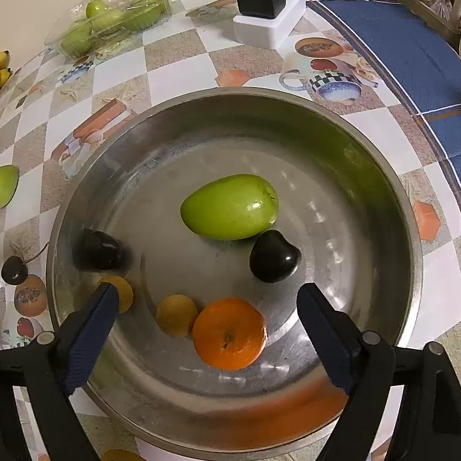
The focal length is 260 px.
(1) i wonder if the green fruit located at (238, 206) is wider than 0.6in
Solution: yes
